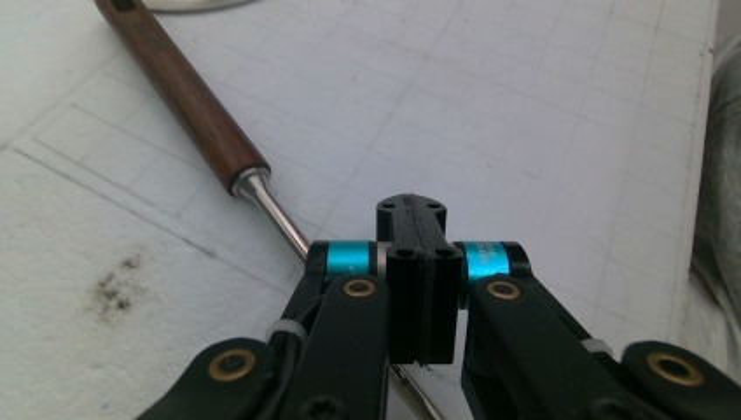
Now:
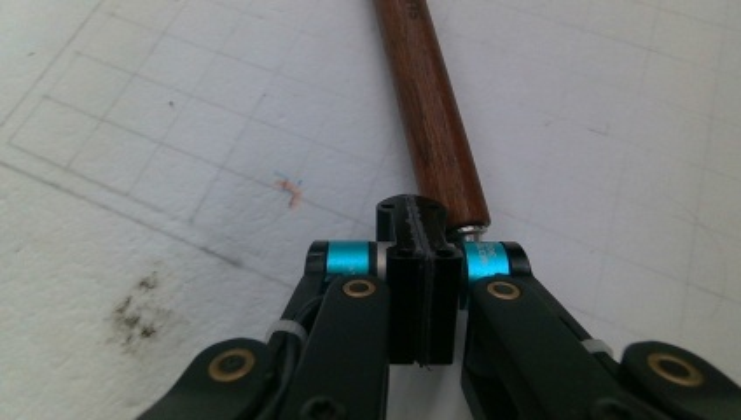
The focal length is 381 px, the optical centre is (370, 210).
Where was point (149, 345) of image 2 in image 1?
[122, 316]
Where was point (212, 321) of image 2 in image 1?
[181, 300]
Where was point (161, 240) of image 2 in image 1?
[149, 229]
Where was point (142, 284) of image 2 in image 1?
[125, 264]
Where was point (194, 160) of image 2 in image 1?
[189, 166]
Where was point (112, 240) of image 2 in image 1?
[106, 225]
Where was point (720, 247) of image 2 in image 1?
[627, 278]
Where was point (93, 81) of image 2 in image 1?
[115, 97]
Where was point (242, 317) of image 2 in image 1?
[208, 299]
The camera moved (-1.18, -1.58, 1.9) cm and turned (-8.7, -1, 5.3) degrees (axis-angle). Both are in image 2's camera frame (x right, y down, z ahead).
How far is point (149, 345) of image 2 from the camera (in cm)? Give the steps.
Match in image 1: (122, 316)
Lens distortion: small
Without the rotation = (122, 316) rotated by (8.7, 1, -5.3) degrees = (147, 276)
Disparity in y = 276 - 345 = -69 px
Pixels from centre = 276 - 210 = 66 px
Depth = (focal length * move down - pixels from centre * move ahead) / disparity = (381 * (-1.58) - 66 * 1.9) / (-69) = (-601.98 - 125.4) / (-69) = -727.38 / (-69) = 10.5 cm
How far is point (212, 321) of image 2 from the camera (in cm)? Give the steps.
Match in image 1: (181, 300)
Lens distortion: small
Without the rotation = (181, 300) rotated by (8.7, 1, -5.3) degrees = (200, 256)
Disparity in y = 256 - 321 = -65 px
Pixels from centre = 256 - 210 = 46 px
Depth = (focal length * move down - pixels from centre * move ahead) / disparity = (381 * (-1.58) - 46 * 1.9) / (-65) = (-601.98 - 87.4) / (-65) = -689.38 / (-65) = 10.6 cm
